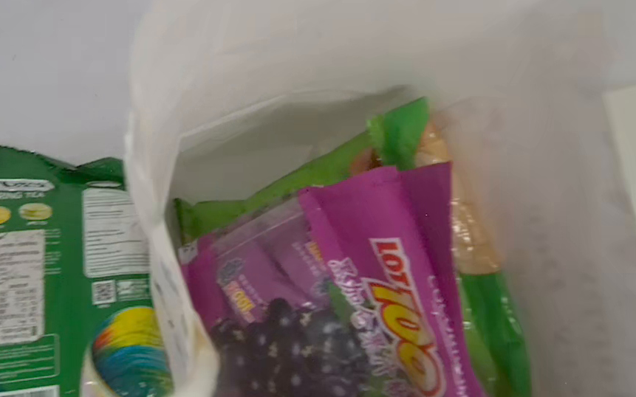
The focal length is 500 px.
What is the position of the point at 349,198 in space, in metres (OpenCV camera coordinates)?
(0.009, 0.000, 0.192)

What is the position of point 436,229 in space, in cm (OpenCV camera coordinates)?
(3.9, 1.0, 18.7)

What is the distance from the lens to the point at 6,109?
0.984ft

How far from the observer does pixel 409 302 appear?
0.190 metres

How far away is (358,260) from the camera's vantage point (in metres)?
0.195

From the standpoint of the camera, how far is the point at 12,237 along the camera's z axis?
25.7 centimetres

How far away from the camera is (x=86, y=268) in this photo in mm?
267

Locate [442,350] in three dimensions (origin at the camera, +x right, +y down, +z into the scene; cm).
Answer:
(4.1, 5.0, 18.9)

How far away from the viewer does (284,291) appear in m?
0.201

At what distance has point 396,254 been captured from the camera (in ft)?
0.618

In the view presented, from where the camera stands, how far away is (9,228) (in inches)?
10.17

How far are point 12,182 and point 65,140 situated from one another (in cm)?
5.2

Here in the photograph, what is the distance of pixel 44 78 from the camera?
319mm
